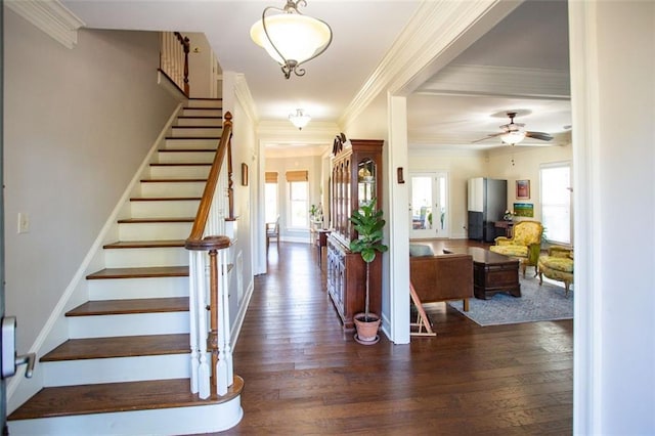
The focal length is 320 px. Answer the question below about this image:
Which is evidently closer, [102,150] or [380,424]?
[380,424]

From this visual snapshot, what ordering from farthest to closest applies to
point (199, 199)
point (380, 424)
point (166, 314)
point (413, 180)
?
point (413, 180), point (199, 199), point (166, 314), point (380, 424)

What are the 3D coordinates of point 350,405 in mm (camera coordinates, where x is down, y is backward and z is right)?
(1307, -2227, 160)

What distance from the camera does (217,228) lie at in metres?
2.69

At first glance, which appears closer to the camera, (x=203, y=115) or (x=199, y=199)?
(x=199, y=199)

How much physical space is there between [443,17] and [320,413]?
2.72 m

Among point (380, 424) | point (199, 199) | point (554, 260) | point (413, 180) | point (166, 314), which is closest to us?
point (380, 424)

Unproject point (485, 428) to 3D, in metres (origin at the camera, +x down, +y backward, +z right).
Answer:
(1.32, -2.01, 1.00)

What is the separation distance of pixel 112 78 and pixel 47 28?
32.6 inches

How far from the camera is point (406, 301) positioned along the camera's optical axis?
3.20 meters

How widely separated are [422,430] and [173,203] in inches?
119

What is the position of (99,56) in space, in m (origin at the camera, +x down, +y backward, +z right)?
(-1.38, -2.73, -1.95)

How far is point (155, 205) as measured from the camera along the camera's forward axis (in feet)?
11.1

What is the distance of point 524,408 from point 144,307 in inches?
111

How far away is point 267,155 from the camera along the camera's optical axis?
10531 mm

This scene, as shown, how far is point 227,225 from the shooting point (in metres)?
3.03

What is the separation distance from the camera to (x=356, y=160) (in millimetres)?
3480

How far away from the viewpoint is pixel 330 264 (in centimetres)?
455

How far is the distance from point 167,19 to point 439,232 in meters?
9.42

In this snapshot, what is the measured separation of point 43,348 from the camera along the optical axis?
207cm

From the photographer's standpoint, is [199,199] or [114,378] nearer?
[114,378]

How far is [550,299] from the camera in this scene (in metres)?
4.43

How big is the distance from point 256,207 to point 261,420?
4.07 metres
